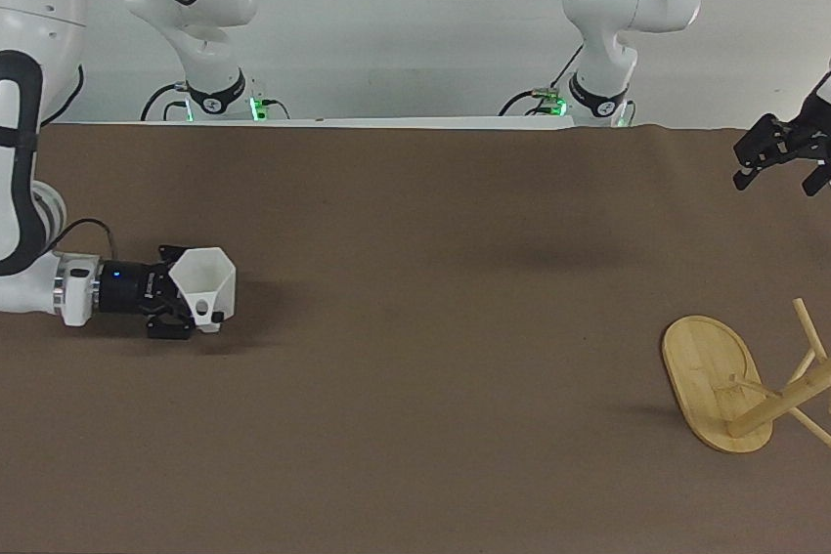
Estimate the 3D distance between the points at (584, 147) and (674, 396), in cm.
52.6
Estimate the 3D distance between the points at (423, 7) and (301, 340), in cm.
113.6
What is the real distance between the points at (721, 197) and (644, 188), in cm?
14.4
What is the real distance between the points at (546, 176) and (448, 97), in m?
0.899
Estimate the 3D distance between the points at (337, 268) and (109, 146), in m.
0.554
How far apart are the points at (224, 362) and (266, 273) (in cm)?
17.1
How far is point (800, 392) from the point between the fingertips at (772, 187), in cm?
25.2
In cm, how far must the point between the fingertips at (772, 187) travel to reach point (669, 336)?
31.4
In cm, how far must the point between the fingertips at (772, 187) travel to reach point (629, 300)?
32.6
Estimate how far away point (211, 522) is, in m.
0.803
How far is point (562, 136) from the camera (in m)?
1.240
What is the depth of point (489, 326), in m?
0.984
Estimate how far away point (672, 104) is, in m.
2.034
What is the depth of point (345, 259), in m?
1.052
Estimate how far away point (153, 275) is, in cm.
85.5
